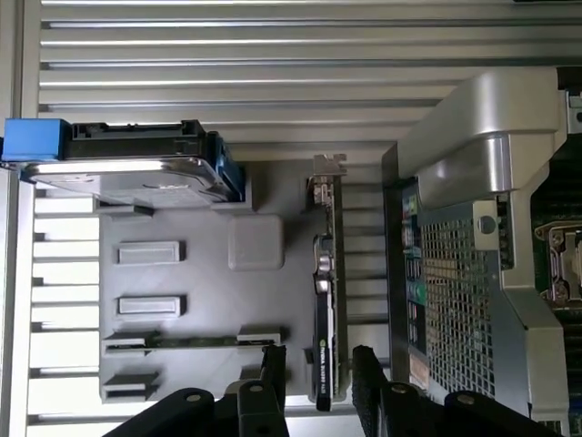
Prompt: Find the gpu and give the pixel.
Response: <326, 301>

Prompt: What is the Euclidean distance between the point at <517, 38> and the holder at pixel <208, 292>? Answer in mm.
Response: 382 millimeters

Prompt: Give a pixel on the table, and its distance along the optical axis in mm.
Response: <227, 54>, 340 millimeters

